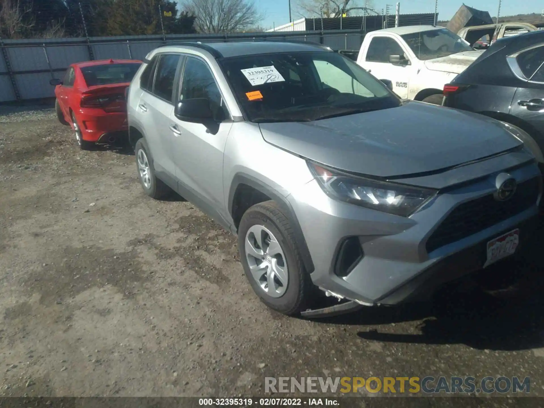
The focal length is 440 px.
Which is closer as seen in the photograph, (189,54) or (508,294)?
(508,294)

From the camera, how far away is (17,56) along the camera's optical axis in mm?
17203

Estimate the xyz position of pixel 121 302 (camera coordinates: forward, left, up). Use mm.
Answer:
(3395, 1172, -768)

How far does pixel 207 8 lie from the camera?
41844 mm

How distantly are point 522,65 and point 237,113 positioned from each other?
9.41ft

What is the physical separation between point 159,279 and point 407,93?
539cm

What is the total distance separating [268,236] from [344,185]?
0.73m

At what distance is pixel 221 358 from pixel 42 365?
1142 millimetres

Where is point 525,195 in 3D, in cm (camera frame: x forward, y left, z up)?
(274, -159, 5)

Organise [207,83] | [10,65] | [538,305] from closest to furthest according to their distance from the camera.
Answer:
[538,305] < [207,83] < [10,65]

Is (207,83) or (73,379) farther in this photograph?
(207,83)

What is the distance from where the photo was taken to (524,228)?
8.98 feet

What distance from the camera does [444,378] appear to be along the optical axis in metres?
2.48

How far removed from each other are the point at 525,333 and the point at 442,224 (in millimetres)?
1075

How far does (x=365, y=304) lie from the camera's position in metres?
2.44

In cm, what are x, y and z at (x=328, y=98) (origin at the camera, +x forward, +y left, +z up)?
(360, -47, 87)

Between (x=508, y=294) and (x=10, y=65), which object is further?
(x=10, y=65)

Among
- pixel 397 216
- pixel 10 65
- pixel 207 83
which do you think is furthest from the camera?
pixel 10 65

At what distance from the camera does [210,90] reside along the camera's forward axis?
3613mm

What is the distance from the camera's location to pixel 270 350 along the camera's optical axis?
2.79 metres

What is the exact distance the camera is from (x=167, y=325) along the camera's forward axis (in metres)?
3.09

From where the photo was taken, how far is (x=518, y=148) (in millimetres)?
2805

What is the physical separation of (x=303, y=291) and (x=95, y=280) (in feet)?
6.56
